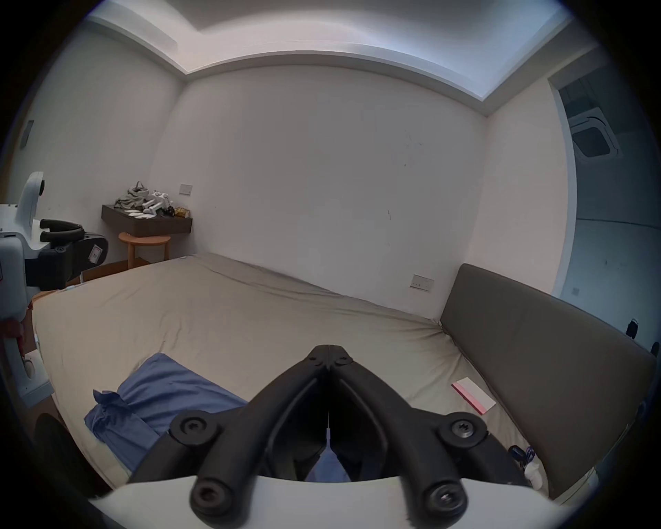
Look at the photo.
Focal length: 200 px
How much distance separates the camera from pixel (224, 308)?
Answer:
Depth: 80.0 centimetres.
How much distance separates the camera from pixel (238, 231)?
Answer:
Depth: 144.3 centimetres.
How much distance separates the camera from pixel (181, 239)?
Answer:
Depth: 152.3 centimetres.
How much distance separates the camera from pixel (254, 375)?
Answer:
Depth: 50.8 centimetres.
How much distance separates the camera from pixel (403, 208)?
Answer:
Depth: 128.3 centimetres.
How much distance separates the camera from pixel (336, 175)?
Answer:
Depth: 129.2 centimetres.
